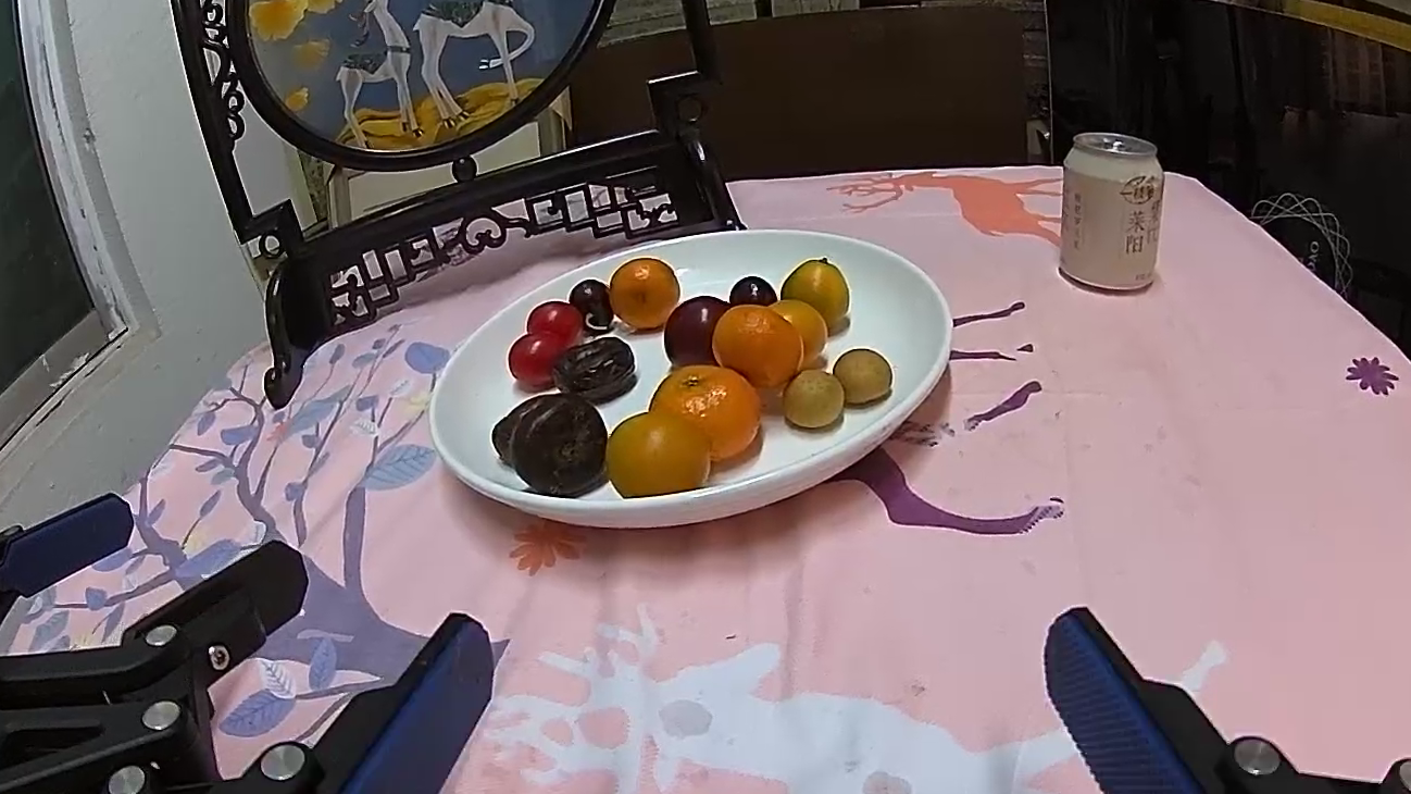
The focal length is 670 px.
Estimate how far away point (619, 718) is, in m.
0.192
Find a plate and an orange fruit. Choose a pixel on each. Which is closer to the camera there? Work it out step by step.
Plate: at (900, 313), depth ≈ 33.4 cm
Orange fruit: at (713, 397), depth ≈ 26.0 cm
Compare the depths: 26.0 < 33.4
Answer: orange fruit
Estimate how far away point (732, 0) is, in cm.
102.5
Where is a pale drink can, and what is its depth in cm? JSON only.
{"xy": [1111, 176], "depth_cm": 33.1}
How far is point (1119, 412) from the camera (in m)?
0.275
